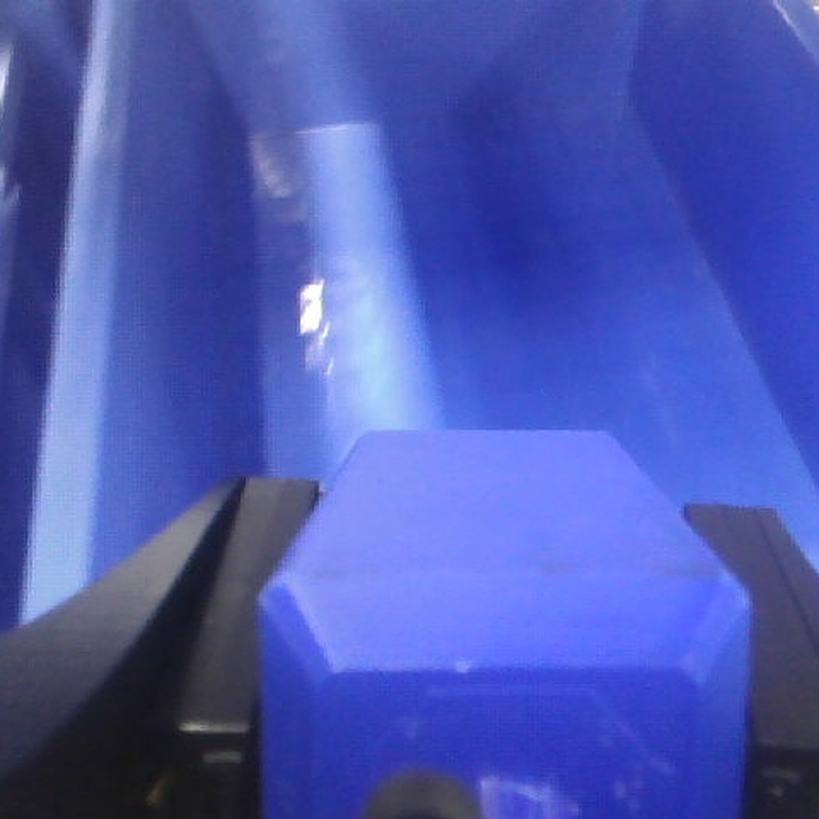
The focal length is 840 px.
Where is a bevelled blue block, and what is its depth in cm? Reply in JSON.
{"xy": [493, 613], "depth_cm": 6.9}
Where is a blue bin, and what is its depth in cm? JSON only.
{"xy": [654, 222], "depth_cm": 57.3}
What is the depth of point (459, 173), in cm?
60.2
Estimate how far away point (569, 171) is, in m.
0.60
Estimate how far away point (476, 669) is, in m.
0.06
